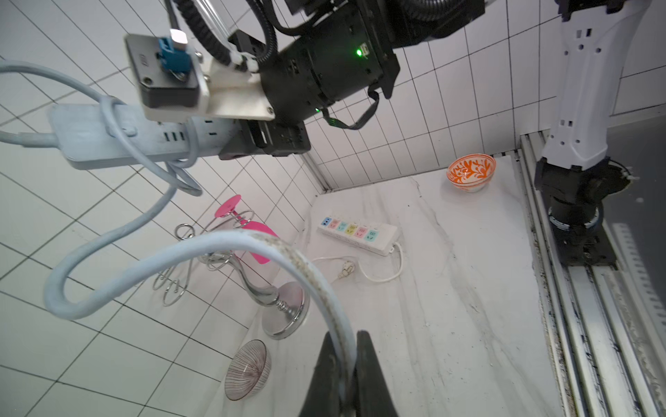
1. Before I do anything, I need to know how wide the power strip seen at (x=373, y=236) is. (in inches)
3.0
